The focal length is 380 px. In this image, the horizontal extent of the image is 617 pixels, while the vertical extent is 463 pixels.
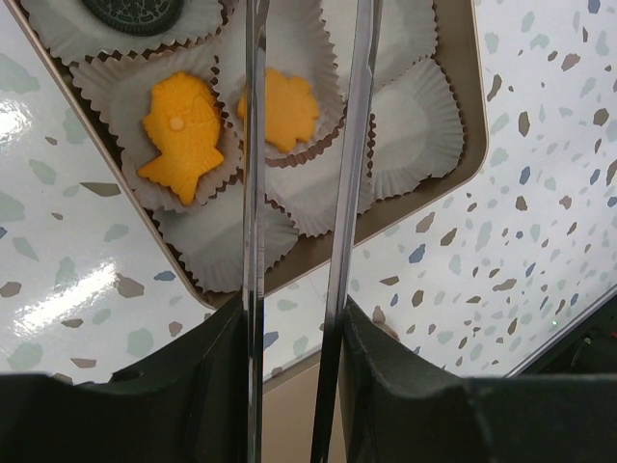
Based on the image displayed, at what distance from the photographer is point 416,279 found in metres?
0.31

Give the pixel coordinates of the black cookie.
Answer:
[135,12]

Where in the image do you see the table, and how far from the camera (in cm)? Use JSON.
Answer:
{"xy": [67, 289], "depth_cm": 20.7}

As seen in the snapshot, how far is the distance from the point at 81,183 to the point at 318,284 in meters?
0.16

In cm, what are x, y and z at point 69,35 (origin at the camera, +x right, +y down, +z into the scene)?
(-10.6, -8.6, 16.0)

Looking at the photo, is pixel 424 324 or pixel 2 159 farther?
pixel 424 324

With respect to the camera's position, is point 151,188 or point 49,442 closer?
point 49,442

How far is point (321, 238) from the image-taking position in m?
0.23

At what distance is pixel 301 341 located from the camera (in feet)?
0.94

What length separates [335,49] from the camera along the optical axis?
0.661 feet

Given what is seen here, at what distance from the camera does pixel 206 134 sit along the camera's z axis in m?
0.19

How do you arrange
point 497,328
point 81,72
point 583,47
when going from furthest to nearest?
point 497,328 → point 583,47 → point 81,72

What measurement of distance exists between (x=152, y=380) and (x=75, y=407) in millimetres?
28

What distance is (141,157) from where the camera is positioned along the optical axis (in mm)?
187

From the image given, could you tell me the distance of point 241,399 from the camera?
11.5 centimetres

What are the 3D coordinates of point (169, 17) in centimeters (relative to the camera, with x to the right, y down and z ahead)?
(-6.7, -10.0, 17.1)

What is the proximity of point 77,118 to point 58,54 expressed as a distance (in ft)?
0.10

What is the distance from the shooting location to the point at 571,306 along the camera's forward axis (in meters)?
0.43

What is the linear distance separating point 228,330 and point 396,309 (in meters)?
0.24
